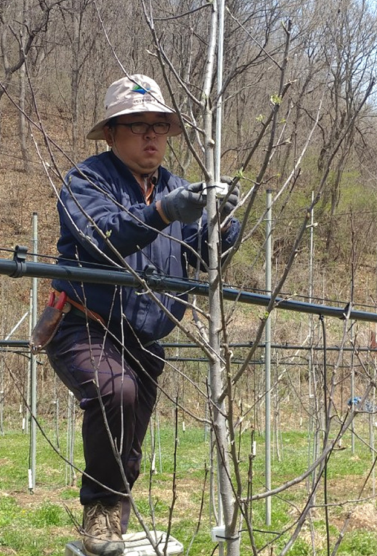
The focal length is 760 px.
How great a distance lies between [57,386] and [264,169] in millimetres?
8888

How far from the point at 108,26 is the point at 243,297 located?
1925 cm

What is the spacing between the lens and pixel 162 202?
2153 mm

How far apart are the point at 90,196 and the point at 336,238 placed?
21.7m

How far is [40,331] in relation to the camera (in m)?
2.51

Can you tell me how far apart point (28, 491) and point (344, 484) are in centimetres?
312

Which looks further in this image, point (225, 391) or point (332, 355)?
point (332, 355)

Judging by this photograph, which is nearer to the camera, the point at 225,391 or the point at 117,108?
the point at 225,391

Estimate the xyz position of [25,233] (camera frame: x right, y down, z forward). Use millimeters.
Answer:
(-4187, -1129, 19390)

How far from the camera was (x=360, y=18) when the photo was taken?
21988mm

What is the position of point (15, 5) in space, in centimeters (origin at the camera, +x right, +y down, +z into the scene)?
(-460, -722, 2018)

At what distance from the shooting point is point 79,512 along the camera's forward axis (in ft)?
19.9

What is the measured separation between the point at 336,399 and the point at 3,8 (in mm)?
13131

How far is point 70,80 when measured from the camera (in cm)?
2600

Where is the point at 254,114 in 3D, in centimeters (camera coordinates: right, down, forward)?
(196, -491, 2277)

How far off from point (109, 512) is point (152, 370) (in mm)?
506

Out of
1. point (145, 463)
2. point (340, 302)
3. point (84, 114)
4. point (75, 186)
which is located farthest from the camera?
point (84, 114)

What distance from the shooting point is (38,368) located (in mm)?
15143

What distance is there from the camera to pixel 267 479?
5.10 meters

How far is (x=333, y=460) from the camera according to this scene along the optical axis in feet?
31.8

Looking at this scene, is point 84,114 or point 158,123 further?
point 84,114

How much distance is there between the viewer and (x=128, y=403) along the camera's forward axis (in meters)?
2.34

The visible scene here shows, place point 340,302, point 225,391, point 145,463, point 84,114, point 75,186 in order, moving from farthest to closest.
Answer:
1. point 84,114
2. point 145,463
3. point 340,302
4. point 75,186
5. point 225,391
